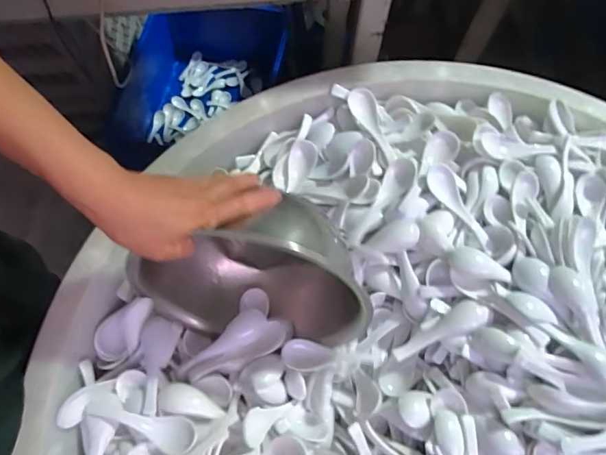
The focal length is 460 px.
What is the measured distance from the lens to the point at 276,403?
1.684ft

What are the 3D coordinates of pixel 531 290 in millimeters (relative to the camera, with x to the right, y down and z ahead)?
(247, 68, 502)

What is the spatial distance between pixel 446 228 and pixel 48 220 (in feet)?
3.771

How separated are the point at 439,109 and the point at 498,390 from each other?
1.168 ft

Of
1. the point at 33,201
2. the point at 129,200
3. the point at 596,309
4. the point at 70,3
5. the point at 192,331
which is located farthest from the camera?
the point at 33,201

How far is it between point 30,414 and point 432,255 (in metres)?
0.447

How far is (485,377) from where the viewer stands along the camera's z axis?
484 millimetres

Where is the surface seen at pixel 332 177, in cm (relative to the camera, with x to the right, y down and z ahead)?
(3.7, -6.4, 58.7)

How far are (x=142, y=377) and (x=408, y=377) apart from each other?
0.303 meters

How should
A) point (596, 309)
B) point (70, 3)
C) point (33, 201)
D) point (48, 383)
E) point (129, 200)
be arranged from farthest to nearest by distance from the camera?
point (33, 201)
point (70, 3)
point (596, 309)
point (48, 383)
point (129, 200)

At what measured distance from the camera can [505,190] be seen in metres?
0.543

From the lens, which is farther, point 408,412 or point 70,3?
point 70,3

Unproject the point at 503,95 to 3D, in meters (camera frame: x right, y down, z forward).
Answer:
(0.265, -0.174, 0.612)

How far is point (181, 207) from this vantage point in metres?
0.373

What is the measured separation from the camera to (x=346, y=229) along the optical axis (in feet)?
1.825

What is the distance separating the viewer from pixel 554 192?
1.855 ft

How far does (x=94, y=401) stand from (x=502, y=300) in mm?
448

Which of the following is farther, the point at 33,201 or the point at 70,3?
the point at 33,201

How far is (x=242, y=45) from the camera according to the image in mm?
1483

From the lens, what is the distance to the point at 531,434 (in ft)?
1.510

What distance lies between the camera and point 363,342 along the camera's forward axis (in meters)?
0.555

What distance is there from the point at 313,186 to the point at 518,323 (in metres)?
0.281

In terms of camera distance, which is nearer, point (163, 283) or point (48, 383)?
point (48, 383)
